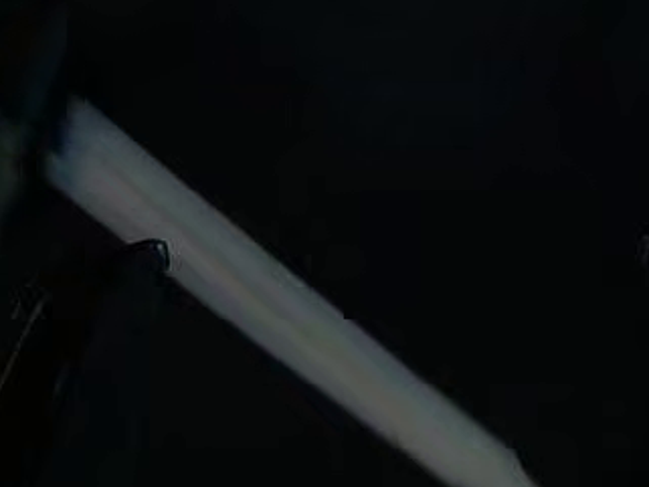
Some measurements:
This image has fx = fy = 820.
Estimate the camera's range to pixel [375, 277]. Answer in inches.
Estimated at 20.9 in.
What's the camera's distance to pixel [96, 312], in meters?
Roughly 0.087 m.
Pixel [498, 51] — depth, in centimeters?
52.8 cm or so.
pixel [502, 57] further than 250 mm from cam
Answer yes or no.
yes
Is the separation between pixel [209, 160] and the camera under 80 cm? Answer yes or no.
yes
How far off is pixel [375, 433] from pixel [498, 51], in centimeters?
26.3 cm
